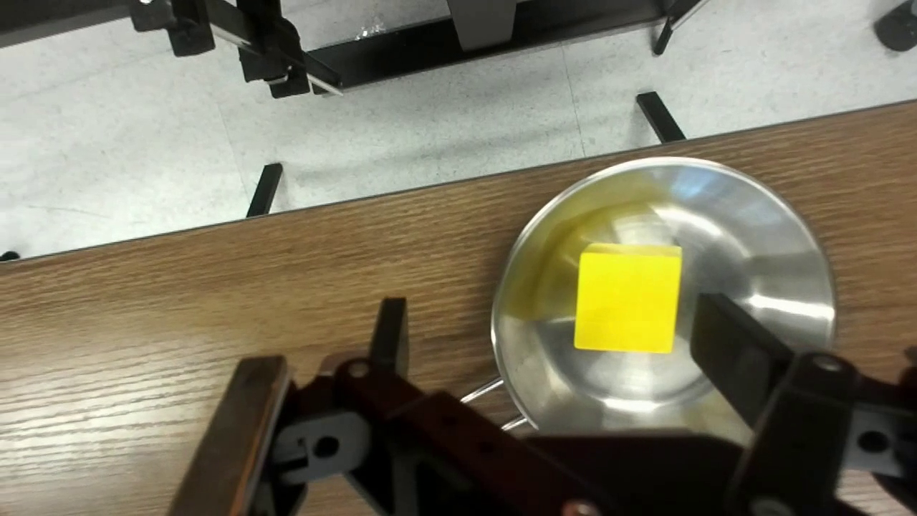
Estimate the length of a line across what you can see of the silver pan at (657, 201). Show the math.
Actual size ≈ 13.5 cm
Edge pixels: (497, 289), (834, 305)
Size in pixels = √((834 − 497)² + (305 − 289)²) = 337 px
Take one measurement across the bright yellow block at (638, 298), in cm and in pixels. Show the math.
Actual size ≈ 3.9 cm
Edge pixels: (577, 295), (677, 300)
Size in pixels = √((677 − 577)² + (300 − 295)²) = 100 px
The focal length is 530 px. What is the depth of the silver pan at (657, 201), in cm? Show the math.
Distance from the camera = focal length × actual size ÷ size in pixels = 530 × 13.5 ÷ 337 = 21.2 cm
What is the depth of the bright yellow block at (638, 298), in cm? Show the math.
Distance from the camera = focal length × actual size ÷ size in pixels = 530 × 3.9 ÷ 100 = 20.7 cm
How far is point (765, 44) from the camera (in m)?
0.87
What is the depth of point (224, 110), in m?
0.94
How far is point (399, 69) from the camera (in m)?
0.88
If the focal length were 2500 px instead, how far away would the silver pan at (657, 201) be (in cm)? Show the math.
Distance from the camera = focal length × actual size ÷ size in pixels = 2500 × 13.5 ÷ 337 = 100.1 cm
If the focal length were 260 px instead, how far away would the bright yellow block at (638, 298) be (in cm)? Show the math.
Distance from the camera = focal length × actual size ÷ size in pixels = 260 × 3.9 ÷ 100 = 10.1 cm
